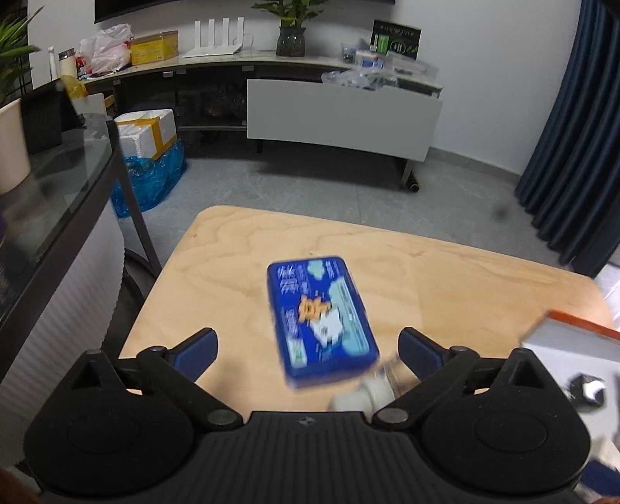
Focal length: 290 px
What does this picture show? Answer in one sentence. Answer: A black gripper with blue-padded fingertips faces a light wooden table holding a blue package with cartoon animals on it, with a TV stand and a dark blue curtain in the background.
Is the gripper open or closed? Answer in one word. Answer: Open
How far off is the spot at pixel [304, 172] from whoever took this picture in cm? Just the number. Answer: 109.1
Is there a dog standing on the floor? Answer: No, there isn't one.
